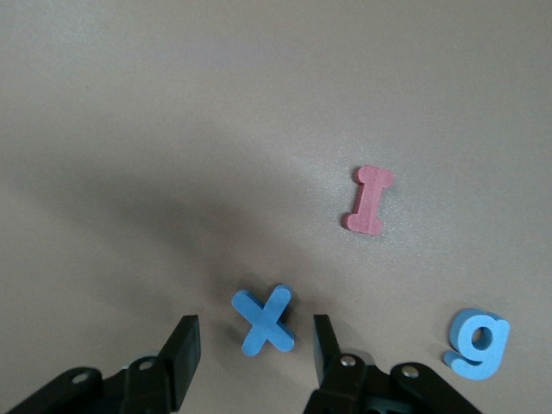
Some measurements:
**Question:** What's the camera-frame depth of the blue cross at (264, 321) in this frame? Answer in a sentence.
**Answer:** Measured from the camera, the blue cross at (264, 321) is 160 mm away.

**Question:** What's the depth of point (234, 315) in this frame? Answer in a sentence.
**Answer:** Measured from the camera, point (234, 315) is 168 mm away.

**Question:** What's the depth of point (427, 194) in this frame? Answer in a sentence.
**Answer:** Measured from the camera, point (427, 194) is 166 mm away.

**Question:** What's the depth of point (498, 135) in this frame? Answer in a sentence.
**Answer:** Measured from the camera, point (498, 135) is 165 mm away.

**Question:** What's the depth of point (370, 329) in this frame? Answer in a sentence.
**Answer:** Measured from the camera, point (370, 329) is 168 mm away.

